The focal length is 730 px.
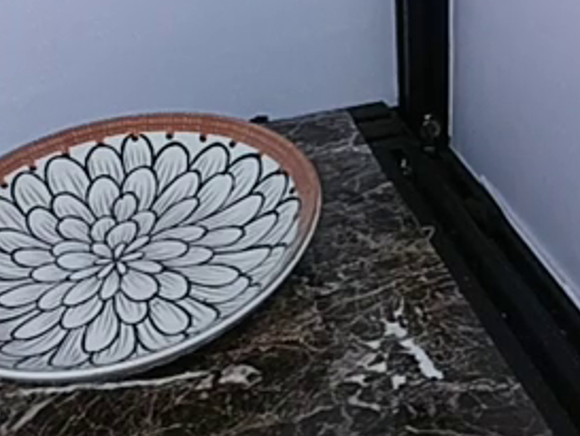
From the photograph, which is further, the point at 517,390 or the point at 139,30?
the point at 139,30

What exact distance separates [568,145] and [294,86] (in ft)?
0.722

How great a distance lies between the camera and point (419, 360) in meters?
0.287

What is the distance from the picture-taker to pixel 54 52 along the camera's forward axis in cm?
45.5

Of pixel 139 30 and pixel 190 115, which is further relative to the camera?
pixel 139 30

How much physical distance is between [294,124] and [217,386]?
0.222 metres

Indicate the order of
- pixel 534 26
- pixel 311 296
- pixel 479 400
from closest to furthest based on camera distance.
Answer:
1. pixel 479 400
2. pixel 311 296
3. pixel 534 26

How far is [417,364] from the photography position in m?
0.285

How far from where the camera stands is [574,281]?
361mm

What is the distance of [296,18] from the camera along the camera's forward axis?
0.478 meters

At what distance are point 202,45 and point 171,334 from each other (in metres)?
0.238

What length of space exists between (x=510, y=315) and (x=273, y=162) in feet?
0.464

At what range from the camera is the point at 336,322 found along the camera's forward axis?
311mm

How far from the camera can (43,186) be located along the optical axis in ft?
1.297

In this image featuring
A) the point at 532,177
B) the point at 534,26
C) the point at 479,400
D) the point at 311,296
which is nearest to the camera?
the point at 479,400

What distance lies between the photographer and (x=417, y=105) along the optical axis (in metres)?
0.501

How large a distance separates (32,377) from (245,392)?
8.4 centimetres

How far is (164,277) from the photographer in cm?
33.4

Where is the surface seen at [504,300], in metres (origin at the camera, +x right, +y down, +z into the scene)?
(0.099, 0.039, 0.325)

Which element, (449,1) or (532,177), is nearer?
(532,177)

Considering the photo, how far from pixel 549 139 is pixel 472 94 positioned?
0.318 ft

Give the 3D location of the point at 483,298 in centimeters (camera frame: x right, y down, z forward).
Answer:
(8.8, 3.8, 32.5)

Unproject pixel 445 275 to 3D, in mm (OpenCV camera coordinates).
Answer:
(71, 27, 328)
